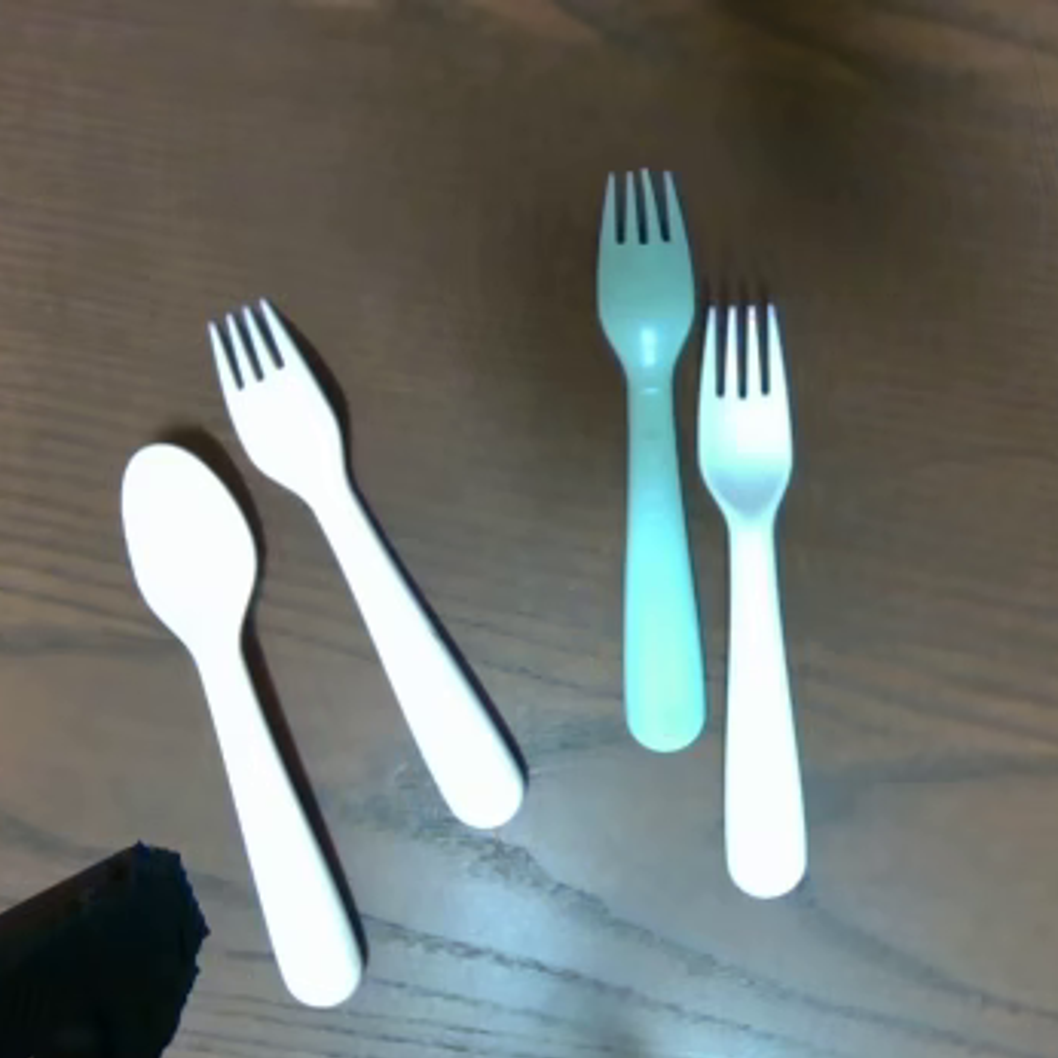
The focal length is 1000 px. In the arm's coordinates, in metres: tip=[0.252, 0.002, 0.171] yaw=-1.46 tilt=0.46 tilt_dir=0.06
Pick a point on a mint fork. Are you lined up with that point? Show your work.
Mint fork: pixel (643, 230)
Where the gripper would land: (628, 674)
Error right in the image ≈ 0.003 m
Error up in the image ≈ 0.121 m
Image right, in the arm's axes = (cos(yaw), sin(yaw)) = (cos(-1.46), sin(-1.46)) = (0.111, -0.994)
Image up, in the arm's axes = (-sin(yaw), cos(yaw)) = (0.994, 0.111)
Move = error right × image right + error up × image up = 0.003 × (0.111, -0.994) + 0.121 × (0.994, 0.111) = (0.121, 0.010) m
Goal = tip + move = (0.252, 0.002) + (0.121, 0.010) = (0.373, 0.012) m
Distance to move = √(0.121² + 0.010²) = 0.121 m
Lined up (within 0.02 m)? 0.121 ≥ 0.02, so no
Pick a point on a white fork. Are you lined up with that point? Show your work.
White fork: pixel (276, 399)
Where the gripper would land: (628, 674)
Error right in the image ≈ -0.095 m
Error up in the image ≈ 0.075 m
Image right, in the arm's axes = (cos(yaw), sin(yaw)) = (cos(-1.46), sin(-1.46)) = (0.111, -0.994)
Image up, in the arm's axes = (-sin(yaw), cos(yaw)) = (0.994, 0.111)
Move = error right × image right + error up × image up = -0.095 × (0.111, -0.994) + 0.075 × (0.994, 0.111) = (0.064, 0.103) m
Goal = tip + move = (0.252, 0.002) + (0.064, 0.103) = (0.316, 0.105) m
Distance to move = √(0.064² + 0.103²) = 0.121 m
Lined up (within 0.02 m)? 0.121 ≥ 0.02, so no
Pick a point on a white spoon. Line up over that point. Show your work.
White spoon: pixel (194, 554)
Where the gripper would land: (628, 674)
Error right in the image ≈ -0.119 m
Error up in the image ≈ 0.032 m
Image right, in the arm's axes = (cos(yaw), sin(yaw)) = (cos(-1.46), sin(-1.46)) = (0.111, -0.994)
Image up, in the arm's axes = (-sin(yaw), cos(yaw)) = (0.994, 0.111)
Move = error right × image right + error up × image up = -0.119 × (0.111, -0.994) + 0.032 × (0.994, 0.111) = (0.019, 0.122) m
Goal = tip + move = (0.252, 0.002) + (0.019, 0.122) = (0.271, 0.124) m
Distance to move = √(0.019² + 0.122²) = 0.123 m
Lined up to begin with (within 0.02 m)? 0.123 ≥ 0.02, so no
